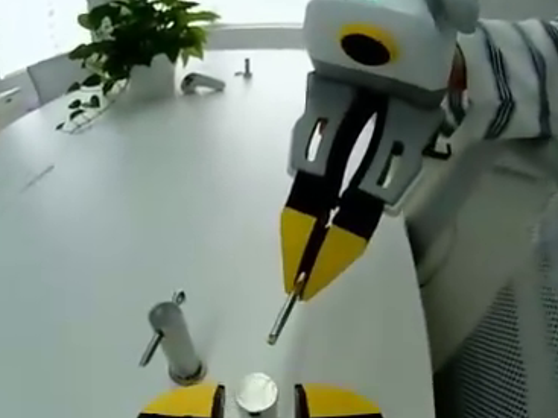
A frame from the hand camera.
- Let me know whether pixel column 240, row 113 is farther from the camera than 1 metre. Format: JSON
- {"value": false}
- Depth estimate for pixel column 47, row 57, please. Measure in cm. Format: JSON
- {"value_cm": 247.7}
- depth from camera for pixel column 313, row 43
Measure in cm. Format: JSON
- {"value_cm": 14.3}
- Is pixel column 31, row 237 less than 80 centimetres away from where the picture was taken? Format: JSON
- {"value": true}
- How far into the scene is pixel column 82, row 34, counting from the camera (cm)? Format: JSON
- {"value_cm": 233.5}
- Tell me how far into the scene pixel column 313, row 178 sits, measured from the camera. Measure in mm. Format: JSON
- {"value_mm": 176}
